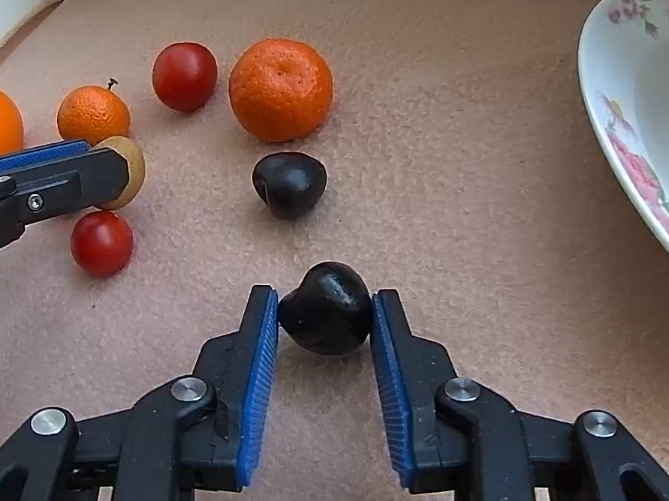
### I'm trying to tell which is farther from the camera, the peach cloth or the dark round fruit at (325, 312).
The peach cloth

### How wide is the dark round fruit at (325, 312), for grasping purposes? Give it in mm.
23 mm

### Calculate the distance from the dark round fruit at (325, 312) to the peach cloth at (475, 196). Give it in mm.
67 mm

